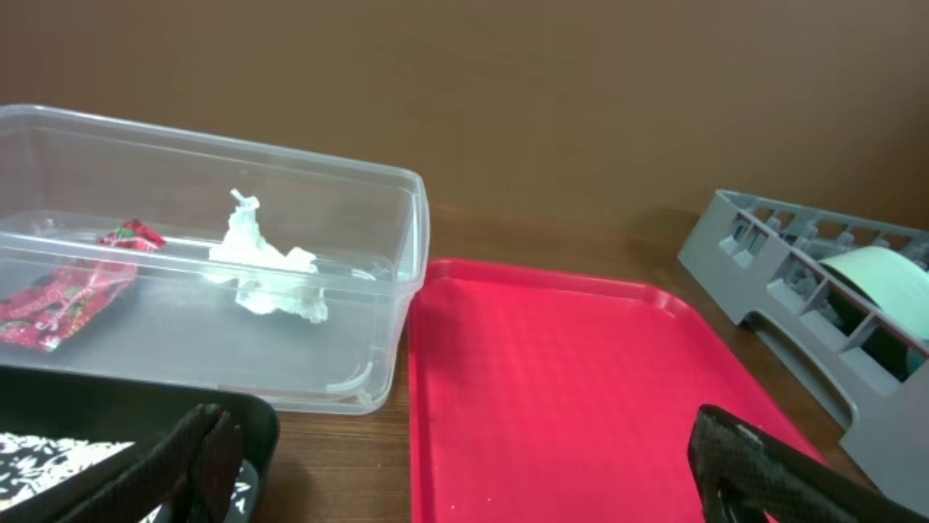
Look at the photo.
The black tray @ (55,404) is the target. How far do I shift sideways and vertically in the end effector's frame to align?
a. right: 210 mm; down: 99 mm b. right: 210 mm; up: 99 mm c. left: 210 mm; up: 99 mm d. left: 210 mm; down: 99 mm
d
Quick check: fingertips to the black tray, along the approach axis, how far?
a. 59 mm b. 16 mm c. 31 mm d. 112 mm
d
